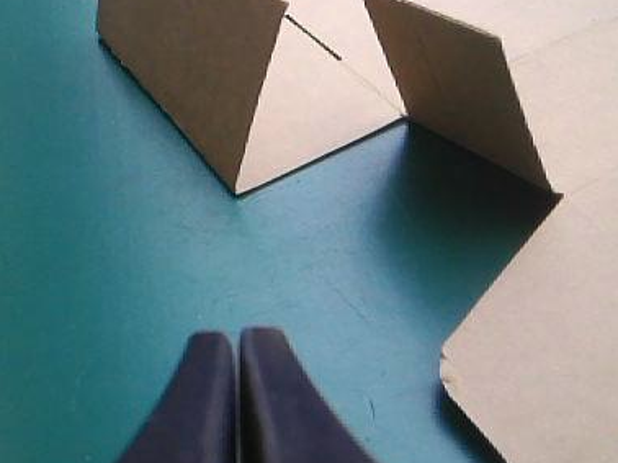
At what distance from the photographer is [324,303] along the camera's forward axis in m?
0.34

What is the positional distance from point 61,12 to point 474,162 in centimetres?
27.1

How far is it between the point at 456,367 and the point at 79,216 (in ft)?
0.58

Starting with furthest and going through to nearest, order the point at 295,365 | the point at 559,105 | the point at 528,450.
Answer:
the point at 559,105 → the point at 528,450 → the point at 295,365

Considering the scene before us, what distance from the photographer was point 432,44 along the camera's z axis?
1.170 feet

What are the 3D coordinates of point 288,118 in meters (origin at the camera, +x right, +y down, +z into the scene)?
(-0.010, -0.058, 0.414)

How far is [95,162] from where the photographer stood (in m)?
0.39

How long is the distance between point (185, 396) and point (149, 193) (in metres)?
0.29

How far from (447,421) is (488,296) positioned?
61mm

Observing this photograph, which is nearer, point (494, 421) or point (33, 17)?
point (494, 421)

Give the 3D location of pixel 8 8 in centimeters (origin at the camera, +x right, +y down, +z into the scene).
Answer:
(-18.9, -14.0, 48.9)

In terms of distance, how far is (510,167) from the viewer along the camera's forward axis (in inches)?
15.13

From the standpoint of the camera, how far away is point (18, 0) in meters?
0.50

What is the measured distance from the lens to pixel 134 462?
82 mm

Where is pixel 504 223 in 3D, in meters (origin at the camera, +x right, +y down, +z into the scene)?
(0.085, -0.004, 0.368)

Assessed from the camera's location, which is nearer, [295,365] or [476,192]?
[295,365]

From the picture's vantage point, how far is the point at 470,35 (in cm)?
32.9

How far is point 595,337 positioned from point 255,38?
0.18 metres

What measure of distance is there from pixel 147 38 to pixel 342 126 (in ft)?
0.37

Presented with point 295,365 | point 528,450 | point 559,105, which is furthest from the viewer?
point 559,105

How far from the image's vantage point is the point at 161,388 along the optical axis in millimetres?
307

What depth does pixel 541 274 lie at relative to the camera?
13.73 inches
